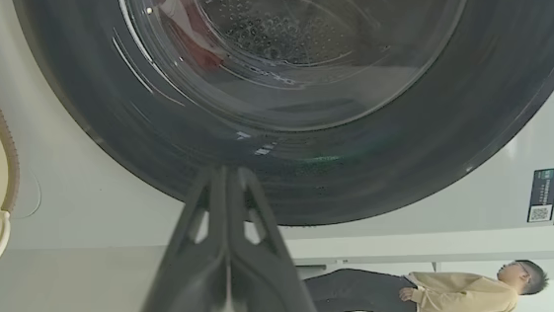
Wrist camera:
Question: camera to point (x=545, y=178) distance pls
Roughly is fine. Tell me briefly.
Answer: 492 mm.

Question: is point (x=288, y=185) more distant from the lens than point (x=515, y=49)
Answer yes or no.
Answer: yes

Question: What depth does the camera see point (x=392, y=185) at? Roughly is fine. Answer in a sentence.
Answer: It's roughly 426 mm from the lens.

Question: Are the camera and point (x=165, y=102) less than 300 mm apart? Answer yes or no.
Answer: no

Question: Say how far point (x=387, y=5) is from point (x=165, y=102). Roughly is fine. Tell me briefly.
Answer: Straight line: 203 mm.

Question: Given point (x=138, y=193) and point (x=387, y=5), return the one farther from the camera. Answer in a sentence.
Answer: Point (x=138, y=193) is the more distant one.

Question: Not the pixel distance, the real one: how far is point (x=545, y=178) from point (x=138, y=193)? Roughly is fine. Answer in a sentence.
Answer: It's about 397 mm.

